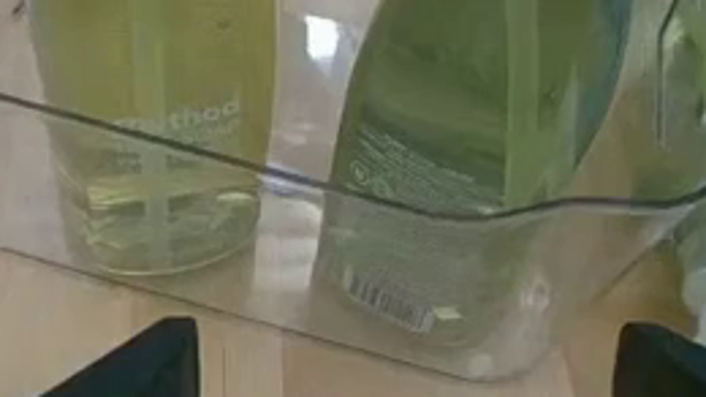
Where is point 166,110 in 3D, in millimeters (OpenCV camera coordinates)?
(-47, -22, 224)

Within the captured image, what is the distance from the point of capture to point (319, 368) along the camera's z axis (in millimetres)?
272

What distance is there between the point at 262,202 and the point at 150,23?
54mm

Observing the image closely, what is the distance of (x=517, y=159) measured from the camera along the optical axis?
0.224m

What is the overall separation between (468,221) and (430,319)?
0.213ft

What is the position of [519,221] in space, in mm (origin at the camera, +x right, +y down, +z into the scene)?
(38, 5, 205)

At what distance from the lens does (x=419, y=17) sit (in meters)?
0.217

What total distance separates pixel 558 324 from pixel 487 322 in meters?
0.022

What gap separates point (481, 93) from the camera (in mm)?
218

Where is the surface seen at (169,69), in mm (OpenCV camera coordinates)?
(-45, -31, 217)

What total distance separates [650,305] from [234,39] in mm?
174

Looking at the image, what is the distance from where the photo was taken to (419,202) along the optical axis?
9.29 inches

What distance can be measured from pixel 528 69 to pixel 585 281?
0.201 ft

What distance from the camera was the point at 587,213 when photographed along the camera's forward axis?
201 millimetres

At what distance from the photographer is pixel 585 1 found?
0.203 m

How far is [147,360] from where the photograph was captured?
9.1 cm

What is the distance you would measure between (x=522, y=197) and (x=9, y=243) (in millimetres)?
161

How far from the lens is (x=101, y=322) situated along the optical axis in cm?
26.9
